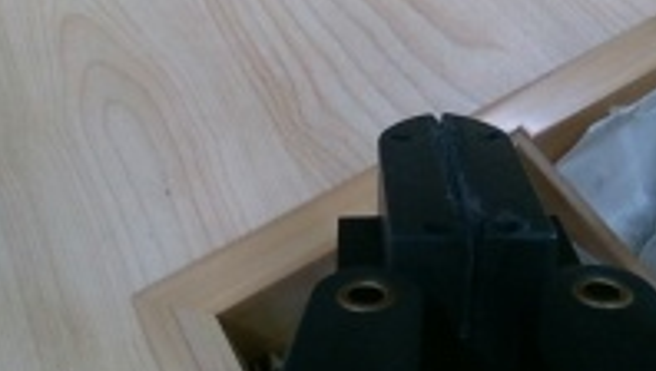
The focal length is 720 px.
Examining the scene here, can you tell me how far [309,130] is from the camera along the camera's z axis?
241mm

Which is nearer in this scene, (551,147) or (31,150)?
(551,147)

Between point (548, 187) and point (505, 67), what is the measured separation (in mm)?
114

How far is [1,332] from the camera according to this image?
21.8 cm

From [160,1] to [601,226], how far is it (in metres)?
0.212

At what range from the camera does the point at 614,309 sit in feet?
0.223

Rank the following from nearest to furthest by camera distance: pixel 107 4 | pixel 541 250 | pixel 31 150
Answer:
pixel 541 250
pixel 31 150
pixel 107 4

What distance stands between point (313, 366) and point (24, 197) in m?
0.203

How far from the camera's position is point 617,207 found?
0.163 m

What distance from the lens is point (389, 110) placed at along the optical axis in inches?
9.49

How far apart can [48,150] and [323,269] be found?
149 mm

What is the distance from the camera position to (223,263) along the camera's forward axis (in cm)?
13.5

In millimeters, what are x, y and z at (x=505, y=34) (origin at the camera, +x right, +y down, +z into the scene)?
(64, -54, 252)

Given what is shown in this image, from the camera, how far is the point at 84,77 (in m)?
0.265

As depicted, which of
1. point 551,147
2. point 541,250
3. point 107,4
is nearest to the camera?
point 541,250

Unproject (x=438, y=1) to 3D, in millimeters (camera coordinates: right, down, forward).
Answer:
(42, -69, 264)

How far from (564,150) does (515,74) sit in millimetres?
100

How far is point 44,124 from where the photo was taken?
257mm

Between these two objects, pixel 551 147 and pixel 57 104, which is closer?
pixel 551 147

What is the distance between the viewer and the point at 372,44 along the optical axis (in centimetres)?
25.7

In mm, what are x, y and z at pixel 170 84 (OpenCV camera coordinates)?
(-55, -36, 258)

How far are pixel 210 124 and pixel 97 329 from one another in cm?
7.5

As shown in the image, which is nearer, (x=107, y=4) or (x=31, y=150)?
(x=31, y=150)
